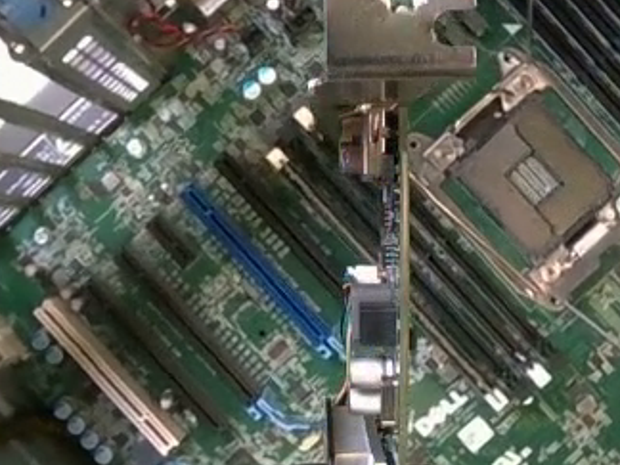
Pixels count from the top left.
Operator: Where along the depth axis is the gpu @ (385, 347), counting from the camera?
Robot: 0.145 meters
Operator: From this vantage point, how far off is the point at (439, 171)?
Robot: 0.329 meters
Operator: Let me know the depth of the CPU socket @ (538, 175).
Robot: 0.331 meters
